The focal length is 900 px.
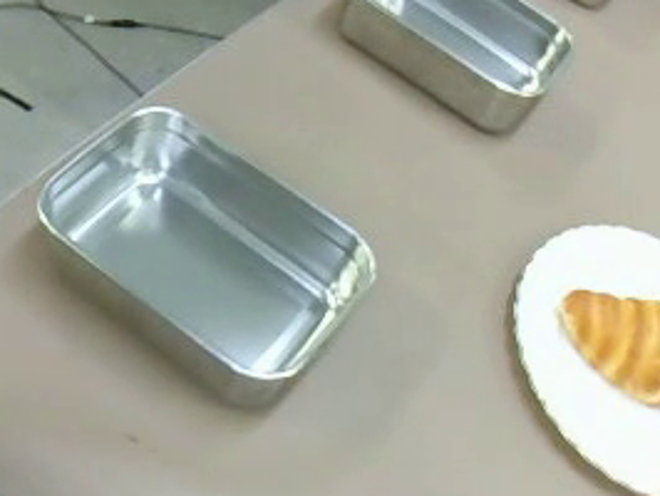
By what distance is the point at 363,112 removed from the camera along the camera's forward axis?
695mm

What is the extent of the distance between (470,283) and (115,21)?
1588 mm

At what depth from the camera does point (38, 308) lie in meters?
0.513

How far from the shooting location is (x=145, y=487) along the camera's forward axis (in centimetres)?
47.1

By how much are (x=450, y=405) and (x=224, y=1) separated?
5.747 feet

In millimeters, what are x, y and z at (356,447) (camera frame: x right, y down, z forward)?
(17, 117, 525)

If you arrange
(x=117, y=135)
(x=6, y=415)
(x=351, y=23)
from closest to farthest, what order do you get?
(x=6, y=415), (x=117, y=135), (x=351, y=23)

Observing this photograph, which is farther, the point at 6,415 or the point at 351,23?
the point at 351,23

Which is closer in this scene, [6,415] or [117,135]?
[6,415]

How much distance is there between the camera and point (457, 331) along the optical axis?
1.956 ft

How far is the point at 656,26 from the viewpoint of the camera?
2.998ft

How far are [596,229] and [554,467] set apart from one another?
0.202m

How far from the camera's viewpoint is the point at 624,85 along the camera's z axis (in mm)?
826

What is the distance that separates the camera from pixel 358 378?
0.553 m

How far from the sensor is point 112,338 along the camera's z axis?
51.6 cm

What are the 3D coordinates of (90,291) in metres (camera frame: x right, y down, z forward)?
(-0.138, 0.024, 0.510)

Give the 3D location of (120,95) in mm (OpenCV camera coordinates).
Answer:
(-438, -329, 1860)

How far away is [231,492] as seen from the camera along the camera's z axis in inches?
19.08

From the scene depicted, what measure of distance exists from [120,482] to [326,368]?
0.489ft

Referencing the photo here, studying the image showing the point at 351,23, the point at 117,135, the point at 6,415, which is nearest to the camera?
the point at 6,415

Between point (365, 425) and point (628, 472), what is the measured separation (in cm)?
18.0

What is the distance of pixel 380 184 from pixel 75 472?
1.011 ft
